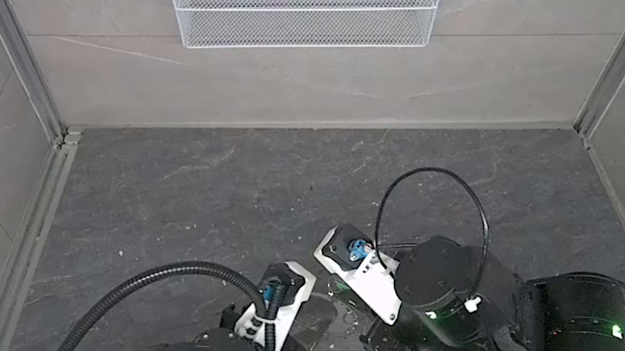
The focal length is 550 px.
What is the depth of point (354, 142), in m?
1.206
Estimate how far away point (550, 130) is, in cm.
126.4
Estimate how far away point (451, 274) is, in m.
0.380
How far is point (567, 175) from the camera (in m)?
1.154
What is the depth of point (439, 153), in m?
1.188
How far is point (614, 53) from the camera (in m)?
1.110
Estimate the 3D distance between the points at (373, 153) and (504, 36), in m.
0.342
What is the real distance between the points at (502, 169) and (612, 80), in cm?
28.4
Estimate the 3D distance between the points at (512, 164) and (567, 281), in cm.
81.2
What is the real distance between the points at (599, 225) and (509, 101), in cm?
31.4
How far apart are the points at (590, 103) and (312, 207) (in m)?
0.658
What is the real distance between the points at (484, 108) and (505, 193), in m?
0.228
